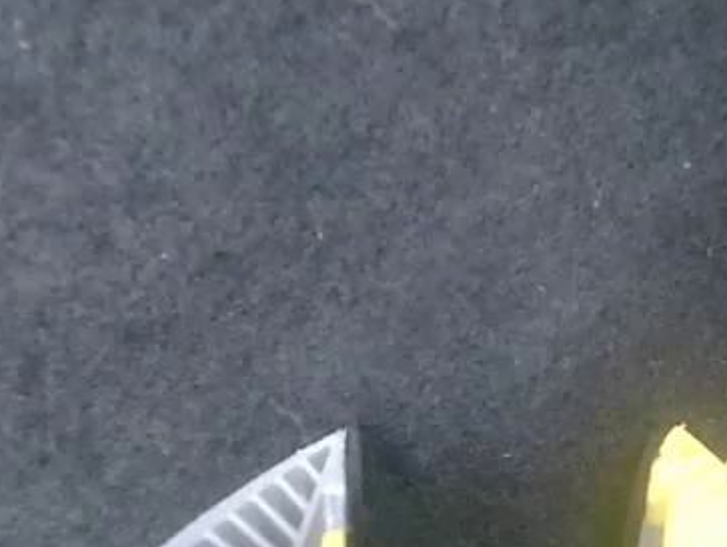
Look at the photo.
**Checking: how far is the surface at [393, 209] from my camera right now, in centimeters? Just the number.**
12.0

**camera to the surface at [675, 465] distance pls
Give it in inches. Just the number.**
4.4

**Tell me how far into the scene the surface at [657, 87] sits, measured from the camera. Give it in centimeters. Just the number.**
11.8

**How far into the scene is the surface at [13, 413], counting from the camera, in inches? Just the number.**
4.9

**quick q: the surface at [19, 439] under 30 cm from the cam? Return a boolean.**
true

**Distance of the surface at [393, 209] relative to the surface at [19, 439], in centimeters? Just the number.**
5.9

